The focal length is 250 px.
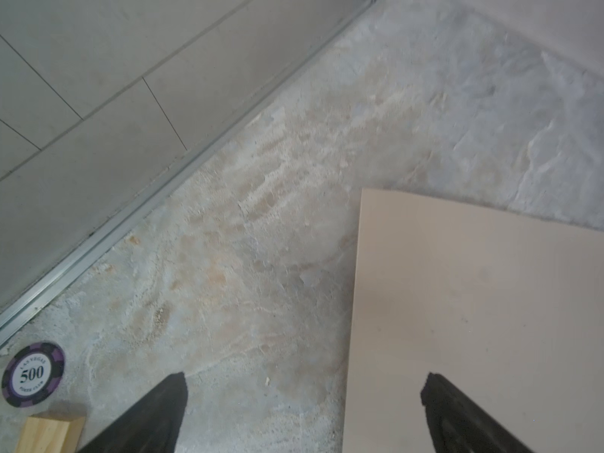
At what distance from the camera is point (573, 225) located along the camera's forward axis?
220 millimetres

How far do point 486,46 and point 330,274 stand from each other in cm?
31.4

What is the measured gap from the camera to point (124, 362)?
0.183 metres

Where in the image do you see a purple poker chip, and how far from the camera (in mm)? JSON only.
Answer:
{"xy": [33, 375], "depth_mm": 178}

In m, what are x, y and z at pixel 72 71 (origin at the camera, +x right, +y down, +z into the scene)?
(-0.164, -0.104, 0.188)

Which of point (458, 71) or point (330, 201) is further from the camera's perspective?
point (458, 71)

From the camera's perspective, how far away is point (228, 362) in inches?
7.18

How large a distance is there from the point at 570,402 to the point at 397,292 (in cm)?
13.6

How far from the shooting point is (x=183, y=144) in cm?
28.9

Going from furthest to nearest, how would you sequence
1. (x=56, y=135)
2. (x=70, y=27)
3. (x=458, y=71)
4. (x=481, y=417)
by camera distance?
(x=458, y=71) > (x=56, y=135) > (x=70, y=27) > (x=481, y=417)

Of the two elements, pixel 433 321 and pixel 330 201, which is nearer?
pixel 433 321

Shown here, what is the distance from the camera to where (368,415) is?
170mm

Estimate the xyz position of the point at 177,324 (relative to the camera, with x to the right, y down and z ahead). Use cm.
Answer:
(-9.5, 7.1, 19.3)

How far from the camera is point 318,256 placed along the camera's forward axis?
0.210 m

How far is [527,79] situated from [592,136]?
8.4cm

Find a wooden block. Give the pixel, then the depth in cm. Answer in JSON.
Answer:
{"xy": [50, 433], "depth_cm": 16.3}

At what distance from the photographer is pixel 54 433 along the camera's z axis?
0.163m

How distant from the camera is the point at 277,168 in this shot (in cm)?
24.3

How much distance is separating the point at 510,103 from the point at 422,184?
14.1cm
